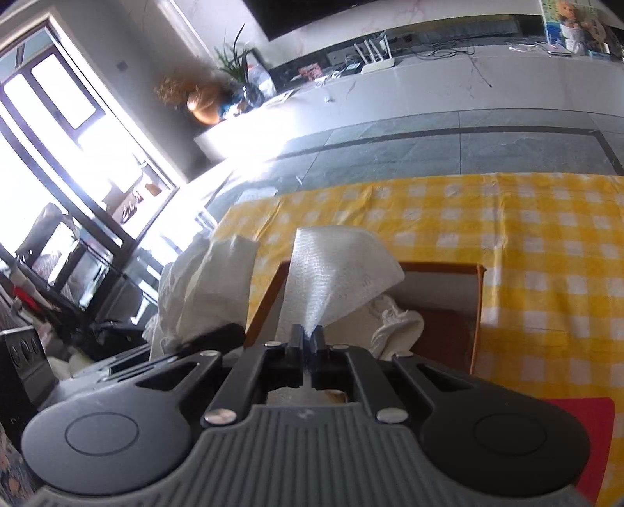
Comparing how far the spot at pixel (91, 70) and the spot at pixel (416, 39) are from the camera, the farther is the spot at pixel (91, 70).
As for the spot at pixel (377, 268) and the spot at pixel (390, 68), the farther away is the spot at pixel (390, 68).
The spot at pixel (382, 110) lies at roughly 1.46 m from the camera.
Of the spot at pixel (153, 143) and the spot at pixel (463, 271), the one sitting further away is the spot at pixel (153, 143).
